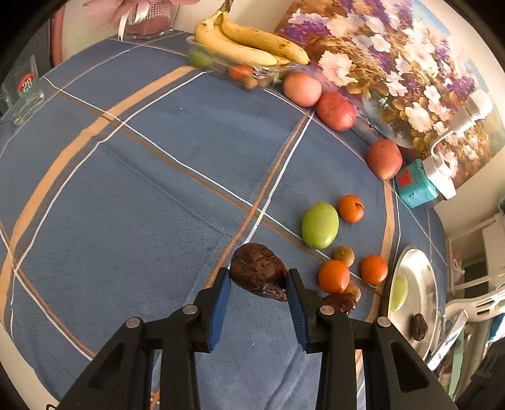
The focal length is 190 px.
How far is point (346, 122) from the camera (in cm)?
29.0
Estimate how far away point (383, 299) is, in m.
0.215
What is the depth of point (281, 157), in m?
0.238
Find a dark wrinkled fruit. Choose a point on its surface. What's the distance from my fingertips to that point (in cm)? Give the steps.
Where the fingertips would meet: at (255, 272), depth ≈ 13.1 cm
Dark wrinkled fruit: at (257, 271), depth ≈ 11.3 cm
Forward = object depth - fingertip depth = 11.3 - 13.1 = -1.8 cm
Right of the fingertips ≈ 0.2 cm
Down from the fingertips ≈ -0.5 cm
Distance = sqrt(forward^2 + right^2 + down^2) = sqrt((-1.8)^2 + 0.2^2 + (-0.5)^2) = 1.9 cm
